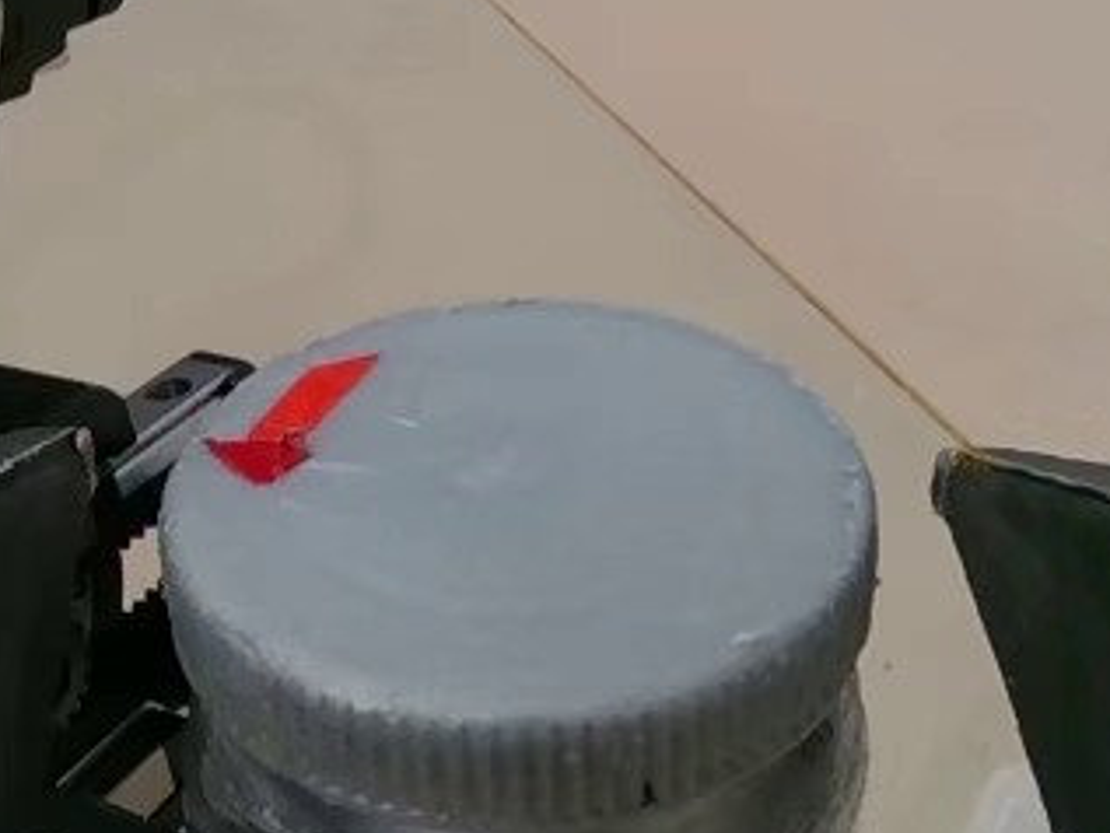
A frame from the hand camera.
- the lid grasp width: 47 mm
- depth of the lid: 95 mm
